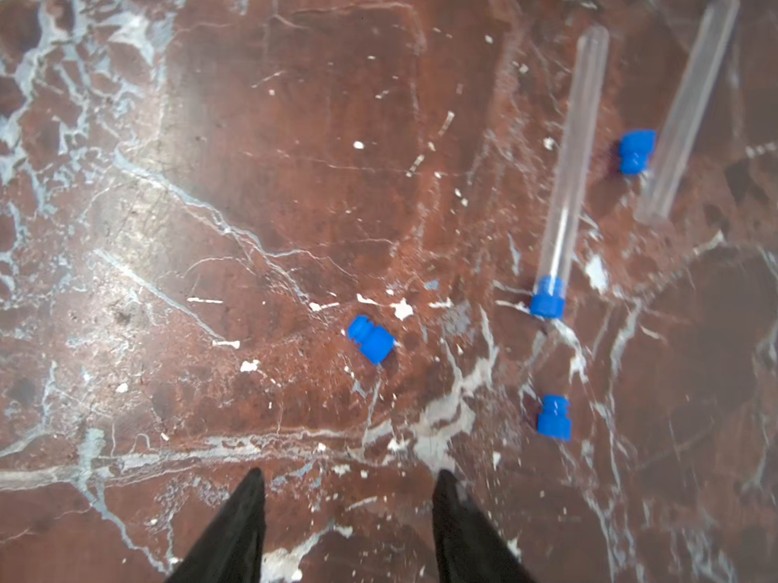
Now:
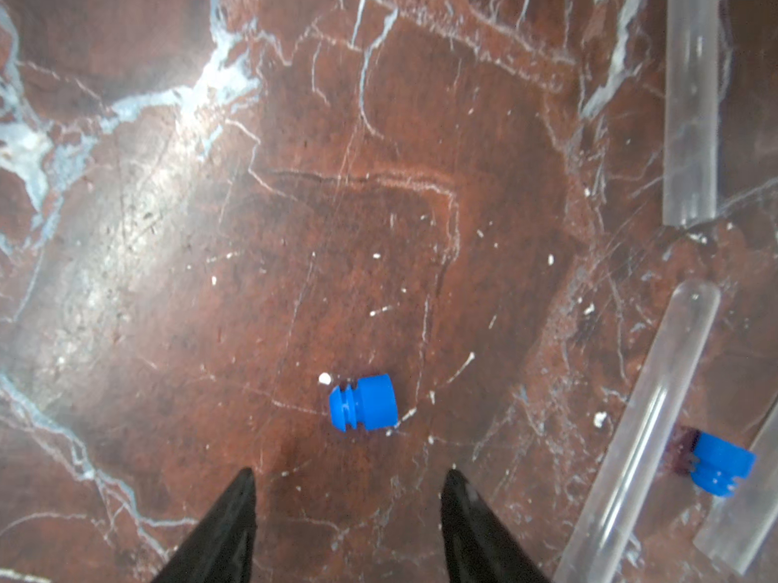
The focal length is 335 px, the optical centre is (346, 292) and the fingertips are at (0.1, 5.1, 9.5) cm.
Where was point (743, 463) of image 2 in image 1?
[648, 140]
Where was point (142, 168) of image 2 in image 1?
[208, 26]
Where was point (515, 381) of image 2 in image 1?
[484, 126]
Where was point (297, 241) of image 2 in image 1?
[318, 57]
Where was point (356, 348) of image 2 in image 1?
[373, 121]
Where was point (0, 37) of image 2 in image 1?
out of view
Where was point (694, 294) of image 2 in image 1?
[591, 39]
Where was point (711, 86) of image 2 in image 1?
out of view
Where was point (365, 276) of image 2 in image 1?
[367, 72]
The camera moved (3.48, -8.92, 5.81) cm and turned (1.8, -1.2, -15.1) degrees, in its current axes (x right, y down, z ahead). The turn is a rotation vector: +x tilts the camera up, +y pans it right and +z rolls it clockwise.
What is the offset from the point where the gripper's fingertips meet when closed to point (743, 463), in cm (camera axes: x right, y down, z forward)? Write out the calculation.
In image 1: (648, 140)
Lens distortion: small, but non-square pixels can throw off triangulation
Estimated depth ≈ 13.0 cm
Right of the camera ≈ 15.5 cm
Down from the camera ≈ 6.2 cm
Offset = (right, down, depth) - fingertips = (15.5, 6.2, 13.0) - (0.1, 5.1, 9.5) = (15.4, 1.1, 3.5) cm
Is that point where the fingertips would close? no
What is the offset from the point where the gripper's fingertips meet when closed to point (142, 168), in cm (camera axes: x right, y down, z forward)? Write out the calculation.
In image 1: (208, 26)
Lens distortion: small, but non-square pixels can throw off triangulation
Estimated depth ≈ 10.6 cm
Right of the camera ≈ -6.4 cm
Down from the camera ≈ -3.7 cm
Offset = (right, down, depth) - fingertips = (-6.4, -3.7, 10.6) - (0.1, 5.1, 9.5) = (-6.5, -8.8, 1.1) cm
Is that point where the fingertips would close? no
